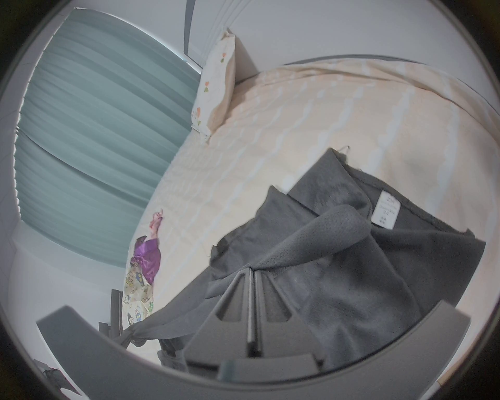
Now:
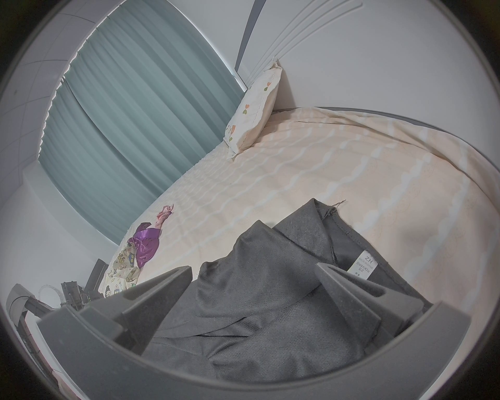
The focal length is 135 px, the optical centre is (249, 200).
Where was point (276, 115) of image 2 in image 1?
[240, 85]
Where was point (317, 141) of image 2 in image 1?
[291, 97]
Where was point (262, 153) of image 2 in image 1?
[237, 126]
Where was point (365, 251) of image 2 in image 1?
[384, 192]
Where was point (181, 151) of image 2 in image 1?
[153, 154]
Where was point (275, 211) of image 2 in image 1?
[268, 178]
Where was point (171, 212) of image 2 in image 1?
[162, 218]
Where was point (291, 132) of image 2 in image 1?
[261, 97]
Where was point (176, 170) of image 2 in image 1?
[155, 175]
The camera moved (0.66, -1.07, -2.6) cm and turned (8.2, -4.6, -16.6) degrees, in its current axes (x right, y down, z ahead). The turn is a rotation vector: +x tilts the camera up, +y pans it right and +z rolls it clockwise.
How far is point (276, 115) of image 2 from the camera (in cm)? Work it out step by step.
In image 1: (240, 85)
Lens distortion: too large to triangulate
Depth by eye: about 62.1 cm
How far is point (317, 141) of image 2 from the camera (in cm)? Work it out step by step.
In image 1: (291, 97)
Lens distortion: too large to triangulate
Depth by eye: about 30.9 cm
